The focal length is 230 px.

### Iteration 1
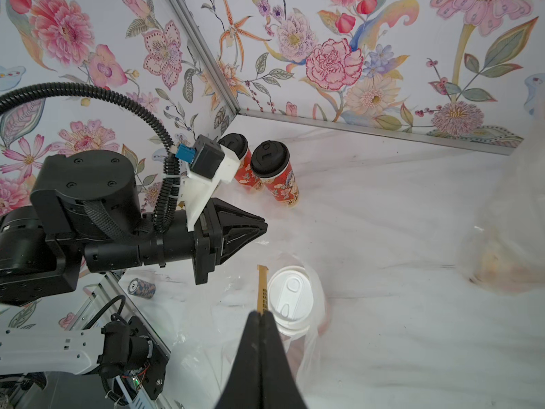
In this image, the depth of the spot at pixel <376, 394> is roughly 0.398 metres.

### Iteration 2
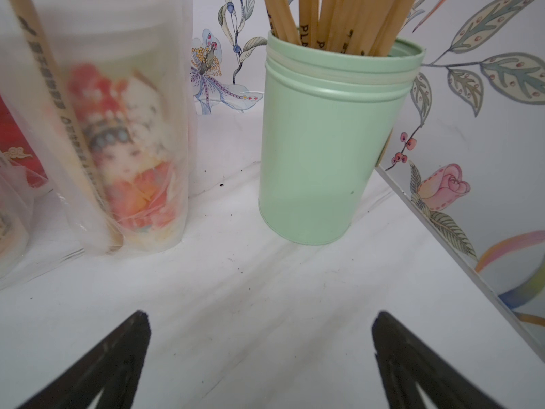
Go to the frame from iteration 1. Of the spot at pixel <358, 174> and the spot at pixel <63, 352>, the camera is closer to the spot at pixel <63, 352>.
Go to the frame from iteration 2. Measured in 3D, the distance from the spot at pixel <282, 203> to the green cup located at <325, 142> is 0.069 metres.
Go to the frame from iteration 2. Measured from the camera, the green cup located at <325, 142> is 0.166 metres away.
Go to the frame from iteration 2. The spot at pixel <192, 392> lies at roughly 0.143 metres from the camera.
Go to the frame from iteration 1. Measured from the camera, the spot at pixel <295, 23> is 0.557 metres away.
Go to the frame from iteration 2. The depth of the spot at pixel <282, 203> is 0.214 metres.
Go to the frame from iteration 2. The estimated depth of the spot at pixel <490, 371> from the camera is 0.172 metres.
